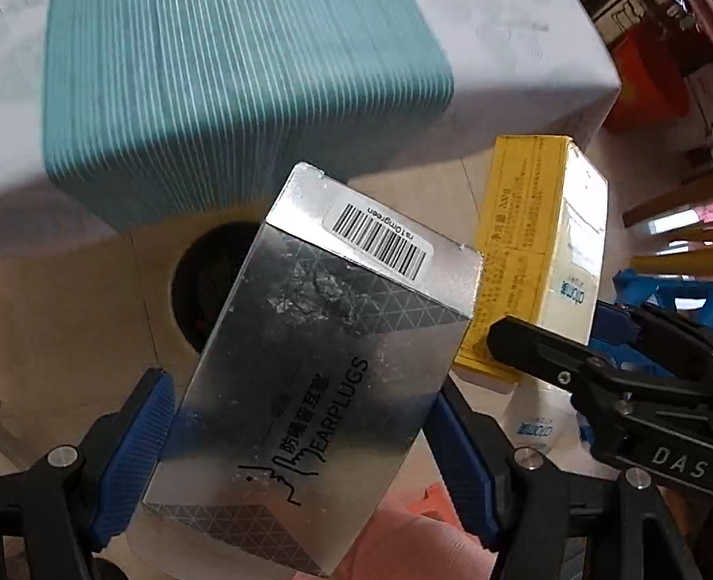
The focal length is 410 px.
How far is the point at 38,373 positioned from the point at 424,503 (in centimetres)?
88.8

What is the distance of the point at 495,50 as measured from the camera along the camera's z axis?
0.224 meters

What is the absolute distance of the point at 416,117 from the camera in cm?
22.6

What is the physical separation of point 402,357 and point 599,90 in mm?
298

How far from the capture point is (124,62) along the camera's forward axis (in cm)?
16.6

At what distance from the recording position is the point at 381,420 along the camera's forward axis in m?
0.102

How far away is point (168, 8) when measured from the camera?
6.80 inches

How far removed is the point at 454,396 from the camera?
0.103m

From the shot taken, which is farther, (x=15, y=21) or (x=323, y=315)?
(x=15, y=21)

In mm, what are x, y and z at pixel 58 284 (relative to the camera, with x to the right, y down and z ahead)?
(-615, -4, 696)

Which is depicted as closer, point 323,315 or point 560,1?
point 323,315

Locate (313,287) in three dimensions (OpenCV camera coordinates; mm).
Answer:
(-11, -1, 102)

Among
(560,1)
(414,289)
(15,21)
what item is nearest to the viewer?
(414,289)

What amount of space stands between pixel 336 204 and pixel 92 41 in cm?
18.6

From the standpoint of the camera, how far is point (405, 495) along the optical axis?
33.15 inches

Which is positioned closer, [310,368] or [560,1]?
[310,368]

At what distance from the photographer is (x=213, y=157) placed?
200 mm

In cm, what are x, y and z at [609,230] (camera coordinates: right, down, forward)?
(78.5, -16.8, 108.4)

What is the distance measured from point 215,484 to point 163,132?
16.0 centimetres

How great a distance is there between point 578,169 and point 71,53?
0.271m

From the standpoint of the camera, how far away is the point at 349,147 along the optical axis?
0.244 metres

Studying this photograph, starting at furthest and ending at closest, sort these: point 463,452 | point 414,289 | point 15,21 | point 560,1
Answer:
point 560,1 > point 15,21 > point 414,289 > point 463,452

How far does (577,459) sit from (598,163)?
2.877ft
